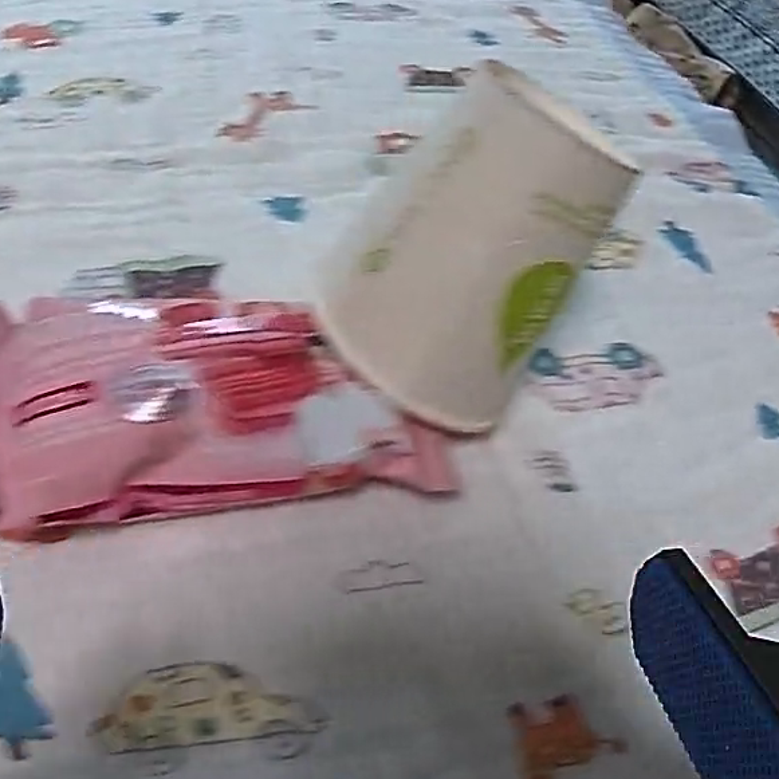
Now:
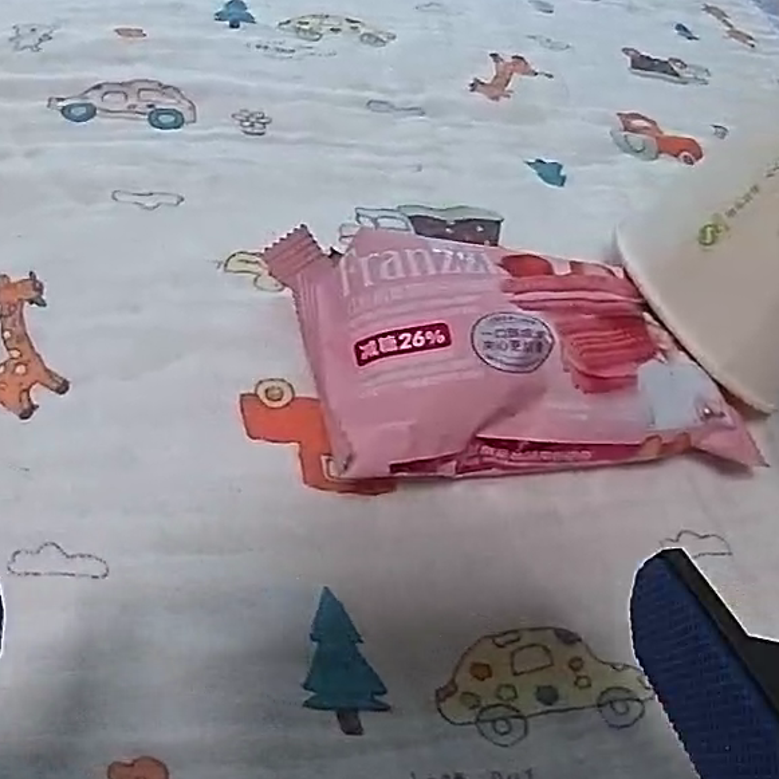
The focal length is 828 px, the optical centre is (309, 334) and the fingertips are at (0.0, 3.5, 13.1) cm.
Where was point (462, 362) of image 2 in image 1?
[101, 417]
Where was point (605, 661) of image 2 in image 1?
[269, 694]
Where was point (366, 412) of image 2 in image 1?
[20, 469]
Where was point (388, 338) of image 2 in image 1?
[41, 400]
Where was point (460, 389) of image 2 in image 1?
[98, 443]
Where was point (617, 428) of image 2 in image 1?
[274, 466]
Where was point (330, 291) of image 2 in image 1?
[9, 359]
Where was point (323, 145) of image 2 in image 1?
[62, 211]
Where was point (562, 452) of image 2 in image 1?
[218, 493]
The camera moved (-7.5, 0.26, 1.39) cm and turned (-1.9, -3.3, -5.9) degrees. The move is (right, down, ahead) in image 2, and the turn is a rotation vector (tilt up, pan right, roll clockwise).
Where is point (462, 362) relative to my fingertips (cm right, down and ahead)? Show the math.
Same point in image 1: (101, 417)
Lens distortion: small
Without the rotation = (101, 417) rotated by (1.9, 3.3, 5.9) degrees = (146, 369)
Shift in x = 146 − 462 = -316 px
Pixels from centre = 146 − 309 = -163 px
Depth = (focal length × move right − pixels from centre × move ahead) ÷ shift = (828 × (-7.5) − (-163) × 1.39) ÷ (-316) = (-6210 − (-226.57)) ÷ (-316) = -5983.43 ÷ (-316) = 18.9 cm
Right of the camera = (x − centre x) × depth ÷ focal length = (462 − 309) × 18.9 ÷ 828 = 3.5 cm
Down from the camera = (y − centre y) × depth ÷ focal length = (362 − 334) × 18.9 ÷ 828 = 0.6 cm
From the fingertips = (right, down, depth) − fingertips = (3.5, 0.6, 18.9) − (0.0, 3.5, 13.1) = (3.5, -2.9, 5.8) cm
If I closed now, would that point be between the fingertips? no
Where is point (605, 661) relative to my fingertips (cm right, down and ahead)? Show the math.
Same point in image 1: (269, 694)
Lens distortion: too large to triangulate
Depth by eye ≈ 17.0 cm
Right of the camera ≈ 6.8 cm
Down from the camera ≈ 7.5 cm
From the fingertips = (right, down, depth) − fingertips = (6.8, 7.5, 17.0) − (0.0, 3.5, 13.1) = (6.8, 4.0, 3.9) cm
If I closed now, would that point be between the fingertips? no
